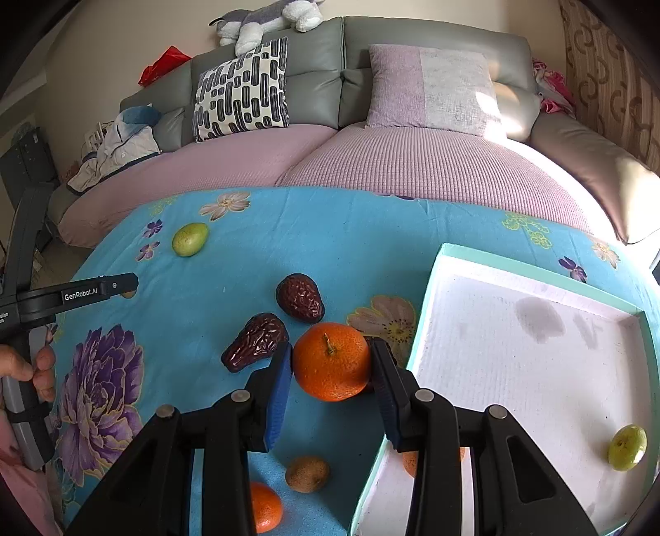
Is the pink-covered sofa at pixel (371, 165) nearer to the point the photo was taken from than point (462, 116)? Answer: yes
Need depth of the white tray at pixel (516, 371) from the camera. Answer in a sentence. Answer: The depth is 0.144 meters.
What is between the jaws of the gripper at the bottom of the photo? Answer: A round orange fruit is between its jaws.
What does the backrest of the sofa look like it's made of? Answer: Grey leather or imitation leather
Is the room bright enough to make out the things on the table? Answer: Yes, the scene is well lit and the objects on the table are easy to see.
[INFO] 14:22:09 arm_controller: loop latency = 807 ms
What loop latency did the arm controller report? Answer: The arm controller reported a loop latency of 807 ms.
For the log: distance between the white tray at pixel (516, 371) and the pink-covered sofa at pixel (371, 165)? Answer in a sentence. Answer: I'd say 0.382 meters.
